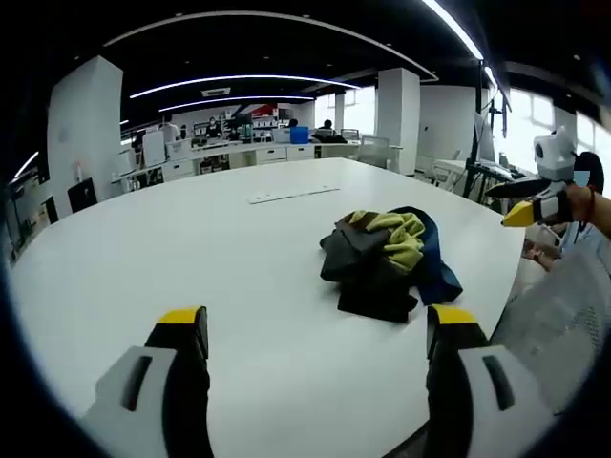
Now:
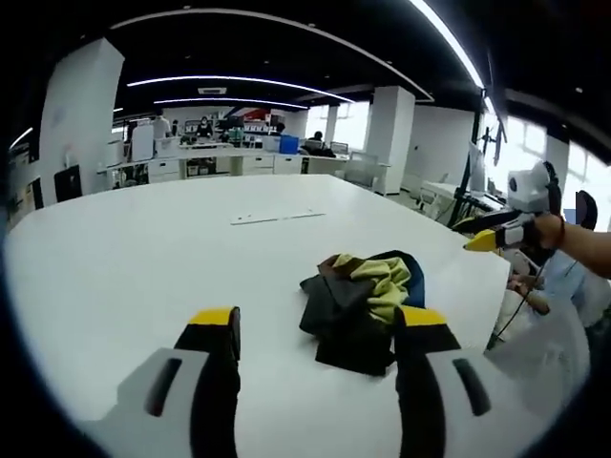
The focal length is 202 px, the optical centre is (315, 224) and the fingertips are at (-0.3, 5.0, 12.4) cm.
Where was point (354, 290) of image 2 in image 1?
[371, 239]
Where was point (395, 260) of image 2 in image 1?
[409, 215]
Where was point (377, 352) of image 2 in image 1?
[398, 298]
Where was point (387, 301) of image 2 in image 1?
[403, 245]
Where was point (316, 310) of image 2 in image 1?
[336, 257]
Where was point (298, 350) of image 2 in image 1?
[319, 301]
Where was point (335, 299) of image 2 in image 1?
[353, 246]
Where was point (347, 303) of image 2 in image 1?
[365, 248]
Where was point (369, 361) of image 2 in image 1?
[391, 307]
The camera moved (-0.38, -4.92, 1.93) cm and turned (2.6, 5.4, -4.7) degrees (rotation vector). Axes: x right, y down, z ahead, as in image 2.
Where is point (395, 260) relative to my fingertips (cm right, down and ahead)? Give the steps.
In image 1: (409, 215)
Lens distortion: too large to triangulate
Depth by eye ≈ 31.2 cm
Right of the camera ≈ 13.3 cm
Down from the camera ≈ 6.0 cm
Offset = (right, down, depth) − fingertips = (13.3, 6.0, 31.2) − (-0.3, 5.0, 12.4) = (13.6, 1.0, 18.8) cm
Is that point where the fingertips would close? no
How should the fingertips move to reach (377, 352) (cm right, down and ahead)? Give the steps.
In image 1: (398, 298)
Lens distortion: too large to triangulate
Depth by eye ≈ 20.4 cm
Right of the camera ≈ 7.7 cm
Down from the camera ≈ 15.8 cm
Offset = (right, down, depth) − fingertips = (7.7, 15.8, 20.4) − (-0.3, 5.0, 12.4) = (8.0, 10.8, 8.0) cm
Is that point where the fingertips would close? no
